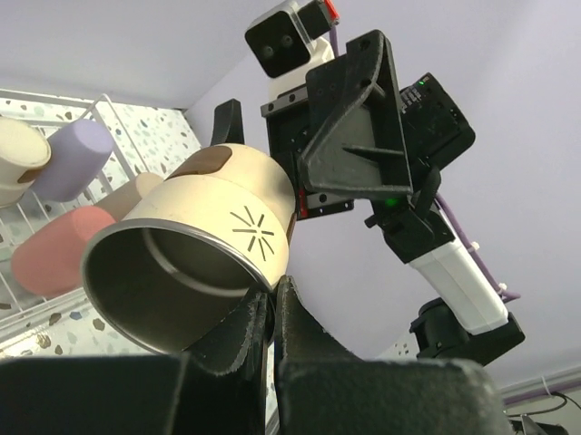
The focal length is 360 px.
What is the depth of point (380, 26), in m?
0.785
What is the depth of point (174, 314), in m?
0.166
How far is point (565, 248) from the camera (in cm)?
72.6
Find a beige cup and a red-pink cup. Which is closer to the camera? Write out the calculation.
Beige cup: at (172, 267), depth: about 17.5 cm
Red-pink cup: at (47, 260), depth: about 37.6 cm
Compare the depths: 17.5 < 37.6
Answer: beige cup
